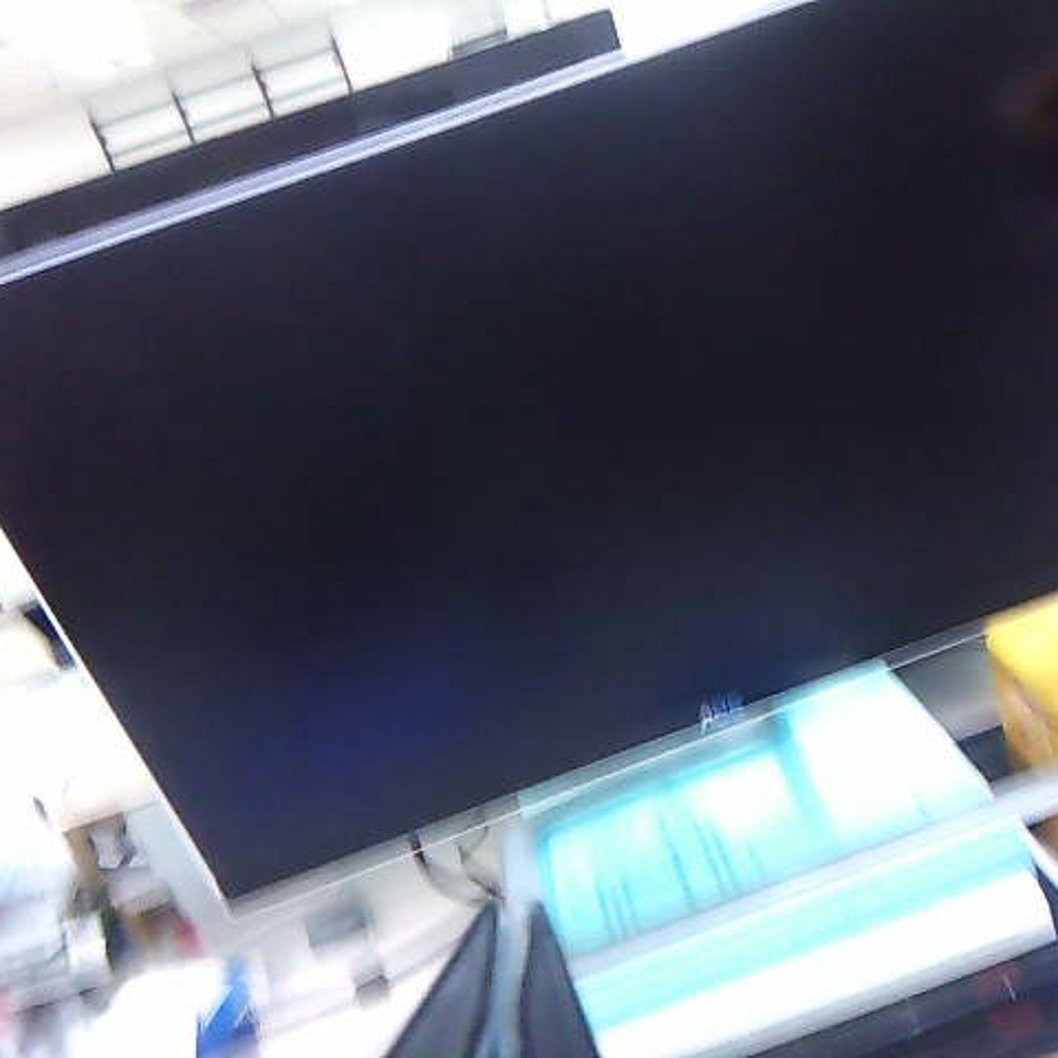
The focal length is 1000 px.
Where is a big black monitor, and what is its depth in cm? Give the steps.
Position in the image: (549, 439)
Edges: (486, 119), (696, 719)
Apparent size = sqrt((696 - 486)^2 + (719 - 119)^2) = 636 px
Actual size: about 30.3 cm
Depth = focal length * actual size / apparent size = 1000 * 30.3 / 636 = 47.6 cm
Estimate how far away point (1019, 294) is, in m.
0.46
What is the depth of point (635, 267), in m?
0.42
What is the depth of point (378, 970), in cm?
67.8
